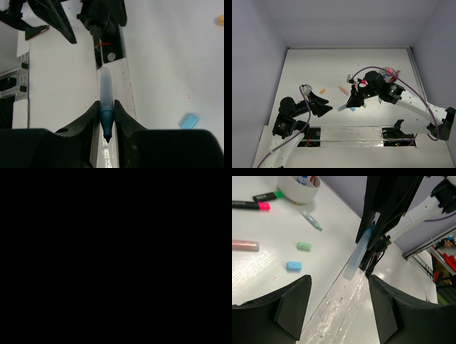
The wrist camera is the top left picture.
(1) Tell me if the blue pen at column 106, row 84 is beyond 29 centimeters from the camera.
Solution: no
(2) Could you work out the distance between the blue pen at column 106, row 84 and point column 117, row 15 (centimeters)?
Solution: about 9.0 centimeters
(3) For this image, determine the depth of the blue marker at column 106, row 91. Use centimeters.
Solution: about 15.3 centimeters
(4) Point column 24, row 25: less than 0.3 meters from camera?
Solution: no
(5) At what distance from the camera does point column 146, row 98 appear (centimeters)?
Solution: about 38.4 centimeters
